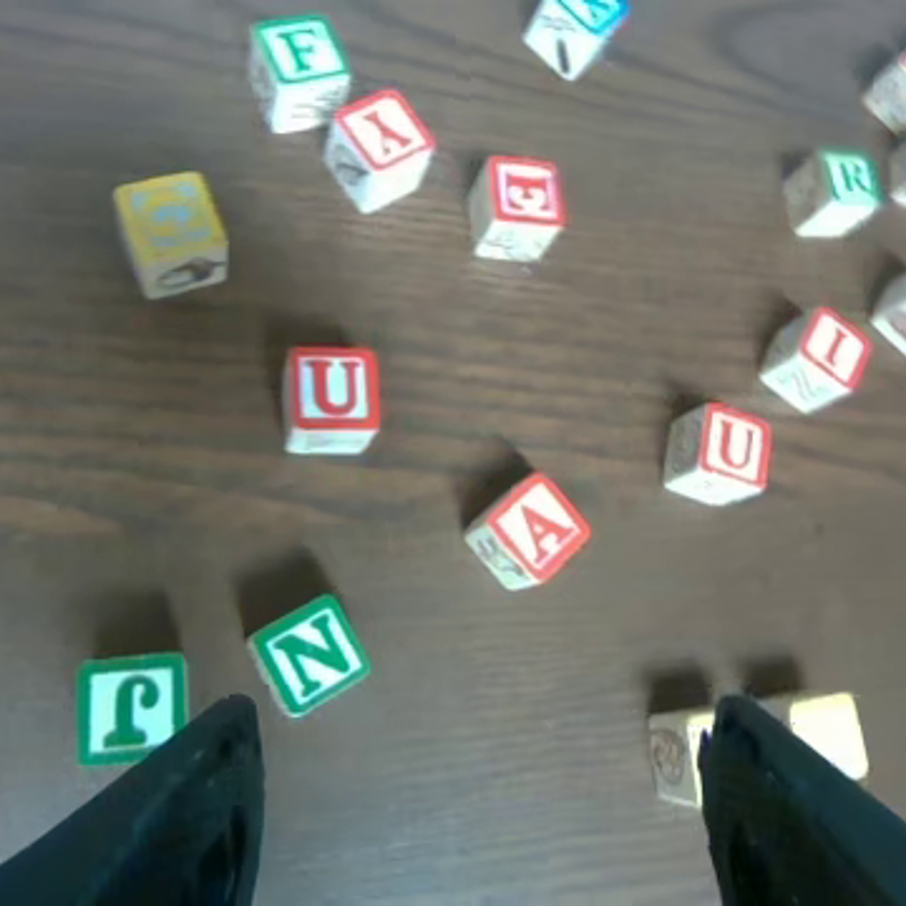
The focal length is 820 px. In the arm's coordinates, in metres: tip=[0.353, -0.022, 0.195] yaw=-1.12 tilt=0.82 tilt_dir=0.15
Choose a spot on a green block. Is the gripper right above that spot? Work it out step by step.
Green block: at (132, 688)
Where the gripper would land: (292, 730)
Offset right in the picture ≈ -0.050 m
Offset up in the picture ≈ 0.011 m
Picture right, in the arm's axes = (cos(yaw), sin(yaw)) = (cos(-1.12), sin(-1.12)) = (0.436, -0.900)
Picture up, in the arm's axes = (-sin(yaw), cos(yaw)) = (0.900, 0.436)
Move = offset right * picture right + offset up * picture up = -0.050 * (0.436, -0.900) + 0.011 * (0.900, 0.436) = (-0.012, 0.050) m
New position = tip + move = (0.353, -0.022) + (-0.012, 0.050) = (0.341, 0.028) m
Distance to move = sqrt((-0.012)^2 + 0.050^2) = 0.051 m
Lined up (within 0.02 m)? 0.051 >= 0.02, so no
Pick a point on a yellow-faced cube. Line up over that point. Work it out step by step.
Yellow-faced cube: at (172, 225)
Where the gripper would land: (292, 730)
Offset right in the picture ≈ -0.057 m
Offset up in the picture ≈ 0.165 m
Picture right, in the arm's axes = (cos(yaw), sin(yaw)) = (cos(-1.12), sin(-1.12)) = (0.436, -0.900)
Picture up, in the arm's axes = (-sin(yaw), cos(yaw)) = (0.900, 0.436)
Move = offset right * picture right + offset up * picture up = -0.057 * (0.436, -0.900) + 0.165 * (0.900, 0.436) = (0.124, 0.123) m
New position = tip + move = (0.353, -0.022) + (0.124, 0.123) = (0.477, 0.101) m
Distance to move = sqrt(0.124^2 + 0.123^2) = 0.175 m
Lined up to begin with (within 0.02 m)? 0.175 >= 0.02, so no
